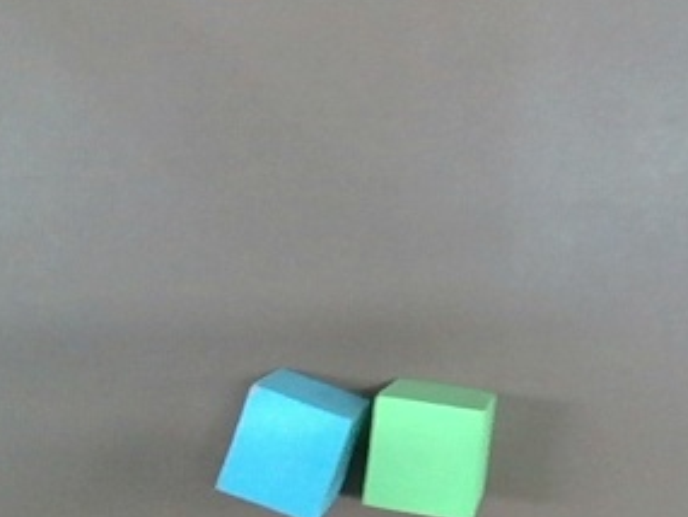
Tell me how far into the scene point (269, 288) sits, measured from the camera. Report lengths in centimeters. Round it. Number only. -> 58
Any idea how far point (522, 18) is from point (235, 221)? Report lengths in centimeters. Round it. Number only. -> 21
What's the camera's distance to point (522, 18)? Report lengths in centimeters. Round it. Number only. -> 54
Determine whether point (235, 221) is located at a distance greater than 27 cm from the camera. -> Yes
